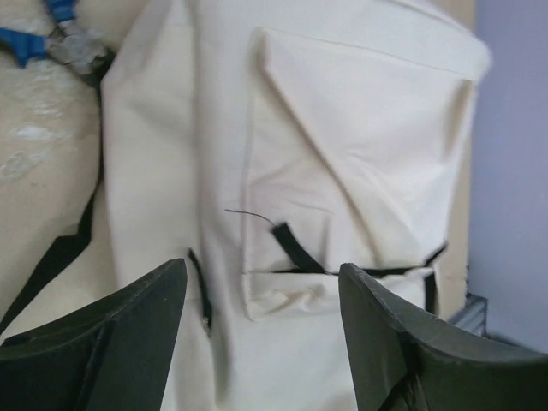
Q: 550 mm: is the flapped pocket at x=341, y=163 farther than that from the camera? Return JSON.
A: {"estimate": false}
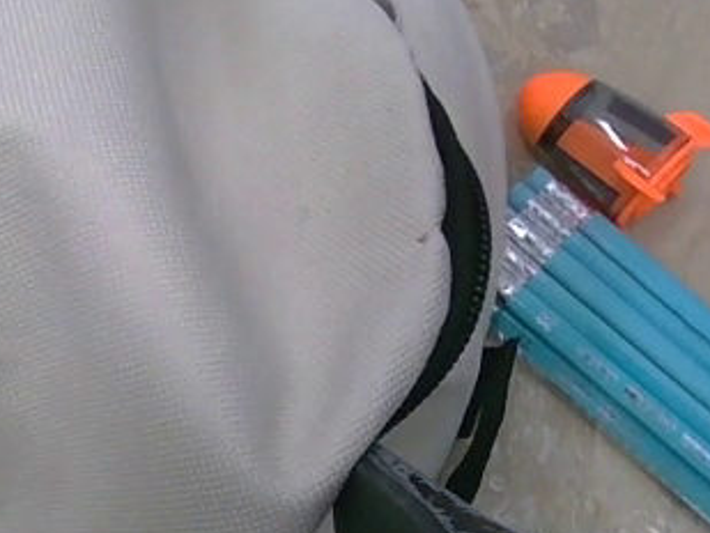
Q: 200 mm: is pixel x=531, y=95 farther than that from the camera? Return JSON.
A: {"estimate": true}
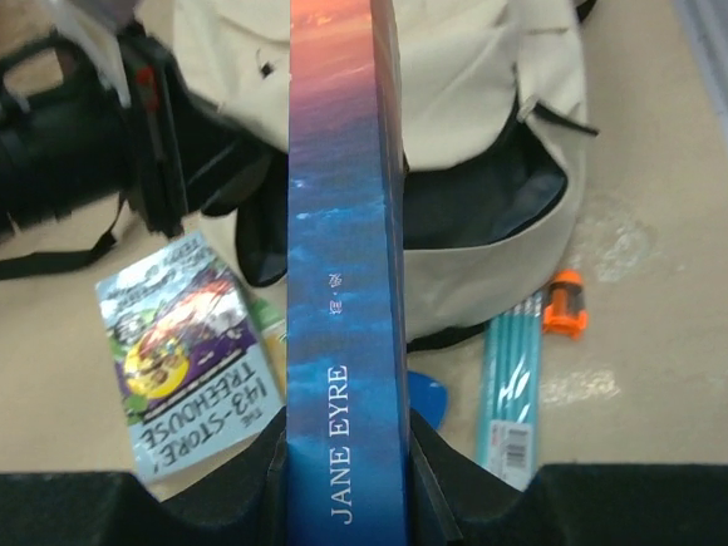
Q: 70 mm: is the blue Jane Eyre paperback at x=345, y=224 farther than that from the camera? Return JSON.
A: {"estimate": true}
